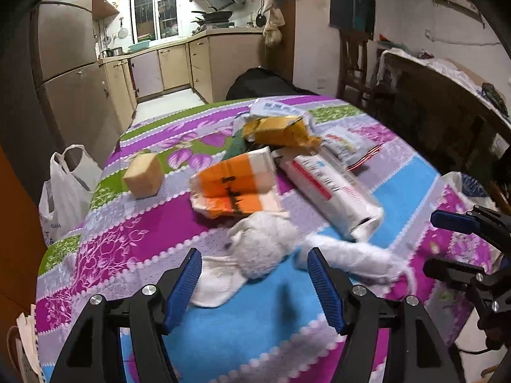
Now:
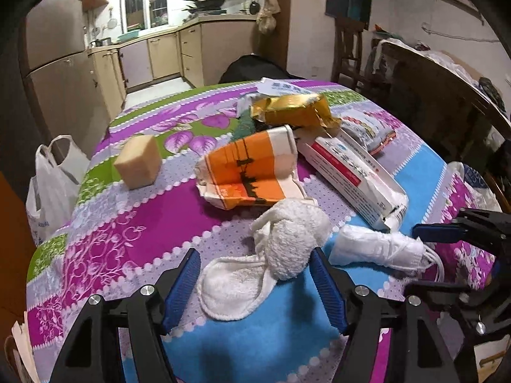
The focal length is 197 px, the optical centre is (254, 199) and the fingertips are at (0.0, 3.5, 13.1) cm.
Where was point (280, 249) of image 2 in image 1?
[245, 253]
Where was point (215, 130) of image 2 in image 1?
[212, 148]
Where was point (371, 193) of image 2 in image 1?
[341, 206]
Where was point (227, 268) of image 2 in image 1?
[208, 265]
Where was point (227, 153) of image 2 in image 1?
[214, 172]
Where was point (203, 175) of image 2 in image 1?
[196, 189]
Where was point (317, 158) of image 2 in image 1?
[295, 175]
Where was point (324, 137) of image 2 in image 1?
[305, 155]
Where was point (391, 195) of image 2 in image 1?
[365, 207]
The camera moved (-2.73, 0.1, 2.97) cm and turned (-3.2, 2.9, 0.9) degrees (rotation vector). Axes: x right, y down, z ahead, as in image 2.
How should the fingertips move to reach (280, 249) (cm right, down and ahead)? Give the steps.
In image 1: (245, 253)
Lens distortion: small
Corrected for the turn = (245, 253) rotated by (3.2, -2.9, -0.9) degrees = (236, 242)
Disparity in x = 236 − 280 = -44 px
Pixels from centre = 236 − 254 = -18 px
Depth = (focal length × move right − pixels from centre × move ahead) ÷ disparity = (197 × (-2.73) − (-18) × 2.97) ÷ (-44) = (-537.81 − (-53.46)) ÷ (-44) = -484.35 ÷ (-44) = 11.0 cm
Right of the camera = (x − centre x) × depth ÷ focal length = (280 − 254) × 11.0 ÷ 197 = 1.5 cm
Down from the camera = (y − centre y) × depth ÷ focal length = (249 − 199) × 11.0 ÷ 197 = 2.8 cm
Offset = (right, down, depth) − fingertips = (1.5, 2.8, 11.0) − (0.0, 3.5, 13.1) = (1.5, -0.7, -2.1) cm
Between the fingers? maybe
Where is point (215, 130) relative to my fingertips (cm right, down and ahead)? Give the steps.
In image 1: (212, 148)
Lens distortion: small
Corrected for the turn = (212, 148) rotated by (3.2, -2.9, -0.9) degrees = (200, 136)
Disparity in x = 200 − 215 = -15 px
Pixels from centre = 200 − 254 = -54 px
Depth = (focal length × move right − pixels from centre × move ahead) ÷ disparity = (197 × (-2.73) − (-54) × 2.97) ÷ (-15) = (-537.81 − (-160.38)) ÷ (-15) = -377.43 ÷ (-15) = 25.2 cm
Right of the camera ≈ -5.2 cm
Down from the camera ≈ -9.3 cm
Offset = (right, down, depth) − fingertips = (-5.2, -9.3, 25.2) − (0.0, 3.5, 13.1) = (-5.2, -12.8, 12.1) cm
Between the fingers? no
